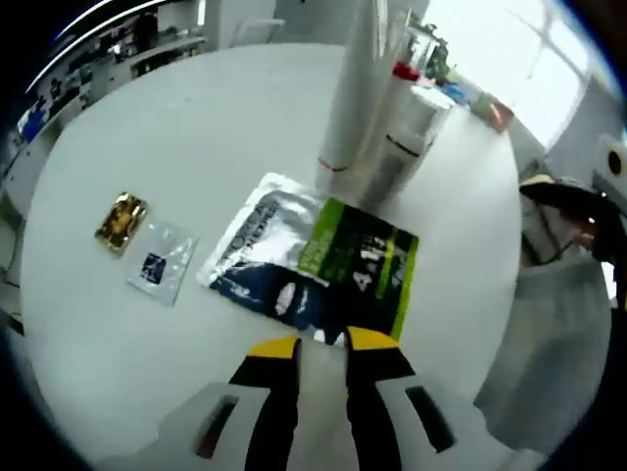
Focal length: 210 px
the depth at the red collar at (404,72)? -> ~4.6 in
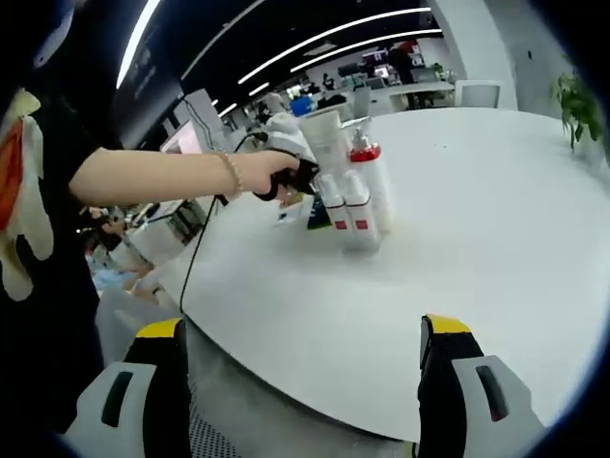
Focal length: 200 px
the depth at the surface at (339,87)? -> ~181.9 in
